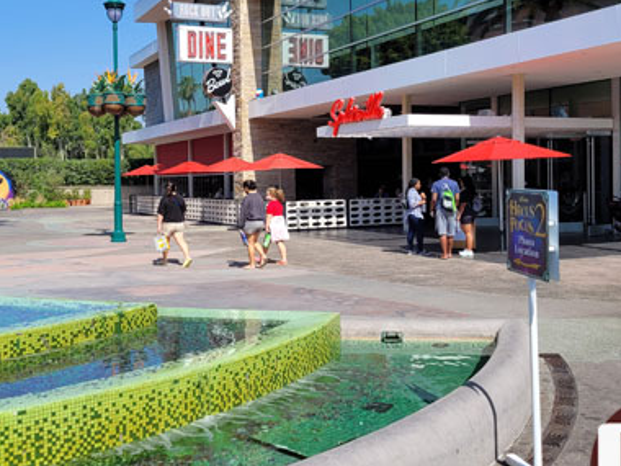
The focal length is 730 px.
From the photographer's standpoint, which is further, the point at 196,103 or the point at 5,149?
the point at 5,149

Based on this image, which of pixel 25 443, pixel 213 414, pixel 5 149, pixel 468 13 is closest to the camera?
pixel 25 443

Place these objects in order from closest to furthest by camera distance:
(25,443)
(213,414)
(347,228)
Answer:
(25,443), (213,414), (347,228)

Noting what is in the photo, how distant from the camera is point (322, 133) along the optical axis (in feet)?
71.3

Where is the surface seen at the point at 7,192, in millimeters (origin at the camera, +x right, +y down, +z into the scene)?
(-19661, -2628, 45821)

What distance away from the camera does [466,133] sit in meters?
19.0

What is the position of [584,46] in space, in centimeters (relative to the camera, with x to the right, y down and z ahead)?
(529, -363, 1443)

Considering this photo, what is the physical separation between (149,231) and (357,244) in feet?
30.2

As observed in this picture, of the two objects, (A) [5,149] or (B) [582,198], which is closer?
(B) [582,198]

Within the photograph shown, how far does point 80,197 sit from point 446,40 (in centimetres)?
3526

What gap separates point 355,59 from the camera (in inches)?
921

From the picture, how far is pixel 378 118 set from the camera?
64.4 feet

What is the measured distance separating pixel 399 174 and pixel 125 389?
83.1 ft

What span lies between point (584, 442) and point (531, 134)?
48.0ft

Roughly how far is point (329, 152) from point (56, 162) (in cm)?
2630

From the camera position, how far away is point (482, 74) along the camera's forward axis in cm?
1775

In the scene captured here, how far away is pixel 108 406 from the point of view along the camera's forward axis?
4521mm

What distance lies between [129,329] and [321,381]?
2.17 metres

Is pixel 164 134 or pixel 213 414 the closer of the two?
pixel 213 414

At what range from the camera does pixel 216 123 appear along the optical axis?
30.3 m

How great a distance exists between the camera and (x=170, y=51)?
124 ft

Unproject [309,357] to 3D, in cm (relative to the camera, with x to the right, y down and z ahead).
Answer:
(-2, 109, 655)

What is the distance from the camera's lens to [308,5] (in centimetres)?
2565
